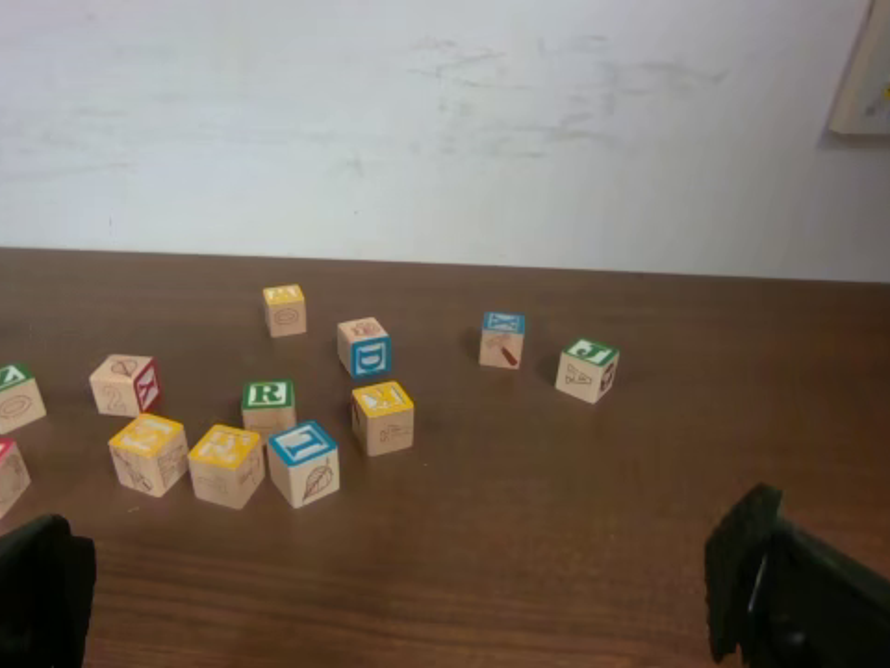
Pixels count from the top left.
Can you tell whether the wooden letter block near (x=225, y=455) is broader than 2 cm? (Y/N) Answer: Y
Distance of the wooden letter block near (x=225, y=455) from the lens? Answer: 32.7 cm
